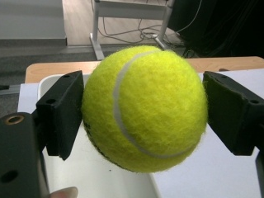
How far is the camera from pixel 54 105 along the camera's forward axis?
73 millimetres

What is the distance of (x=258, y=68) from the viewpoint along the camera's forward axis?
2.052 feet

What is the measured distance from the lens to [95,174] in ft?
0.80

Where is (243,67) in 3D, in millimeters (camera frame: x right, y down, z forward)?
(384, -109, 613)

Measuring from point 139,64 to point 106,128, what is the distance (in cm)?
3.3

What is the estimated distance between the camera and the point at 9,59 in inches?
58.17

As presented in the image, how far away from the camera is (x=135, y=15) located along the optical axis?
182.0cm

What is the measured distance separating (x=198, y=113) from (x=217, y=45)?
1948mm

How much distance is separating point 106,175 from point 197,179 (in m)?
0.13

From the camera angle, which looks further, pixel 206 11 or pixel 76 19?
pixel 76 19

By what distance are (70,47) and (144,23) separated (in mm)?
1320

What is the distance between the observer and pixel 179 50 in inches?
86.28

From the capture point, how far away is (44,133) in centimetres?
7.7

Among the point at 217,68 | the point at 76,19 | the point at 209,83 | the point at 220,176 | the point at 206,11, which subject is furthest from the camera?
the point at 76,19

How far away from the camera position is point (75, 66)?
0.45 meters

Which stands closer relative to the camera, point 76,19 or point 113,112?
point 113,112

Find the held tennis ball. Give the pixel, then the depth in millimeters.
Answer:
[143, 109], 78 millimeters

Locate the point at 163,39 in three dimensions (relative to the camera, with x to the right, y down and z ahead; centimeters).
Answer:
(41.1, -77.6, 232.3)
